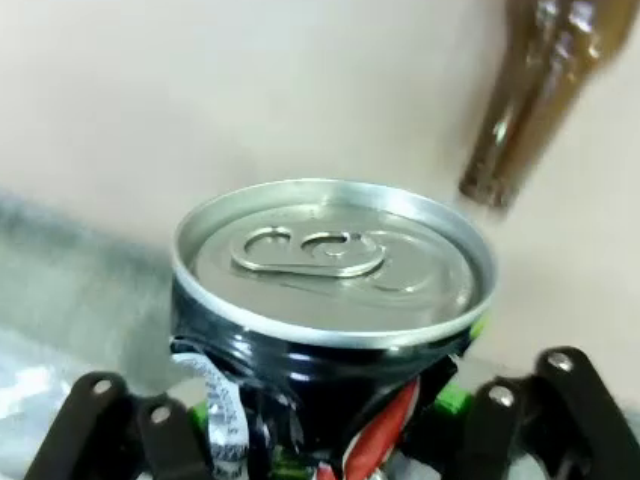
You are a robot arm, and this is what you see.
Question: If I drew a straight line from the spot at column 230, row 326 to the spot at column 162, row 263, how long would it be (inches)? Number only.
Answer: 7.4

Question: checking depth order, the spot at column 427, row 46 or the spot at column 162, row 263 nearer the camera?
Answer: spot at column 427, row 46

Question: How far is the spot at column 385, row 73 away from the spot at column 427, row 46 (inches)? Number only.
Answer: 0.9

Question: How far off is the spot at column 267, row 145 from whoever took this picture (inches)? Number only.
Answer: 10.1

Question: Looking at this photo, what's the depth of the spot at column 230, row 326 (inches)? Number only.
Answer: 4.3

